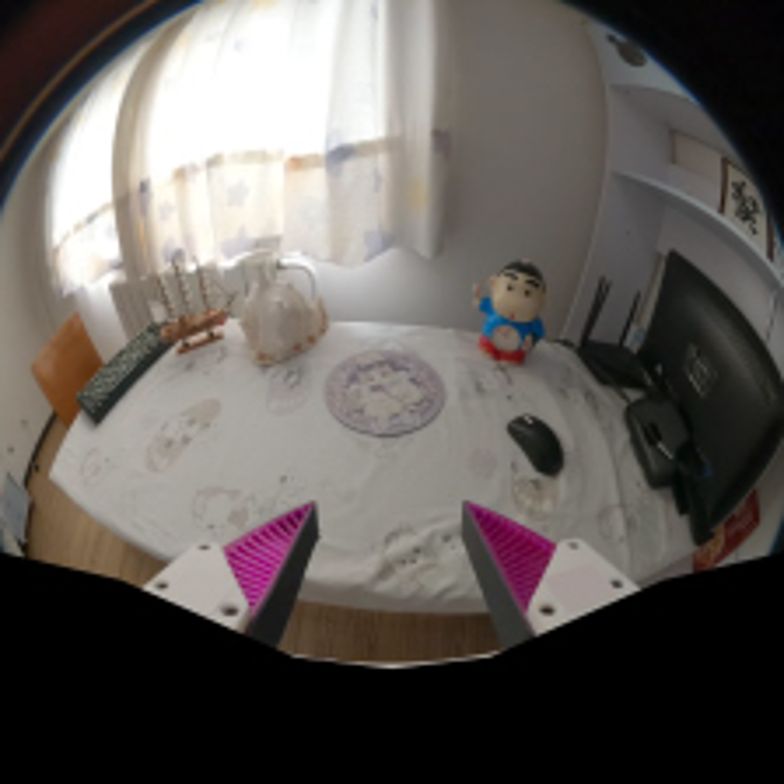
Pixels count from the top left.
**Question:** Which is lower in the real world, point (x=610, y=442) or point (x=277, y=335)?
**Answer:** point (x=610, y=442)

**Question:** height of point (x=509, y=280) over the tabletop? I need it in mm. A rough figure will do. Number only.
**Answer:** 190

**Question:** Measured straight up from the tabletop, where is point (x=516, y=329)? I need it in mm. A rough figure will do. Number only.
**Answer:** 93

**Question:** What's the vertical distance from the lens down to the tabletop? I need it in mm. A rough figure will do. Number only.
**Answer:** 402

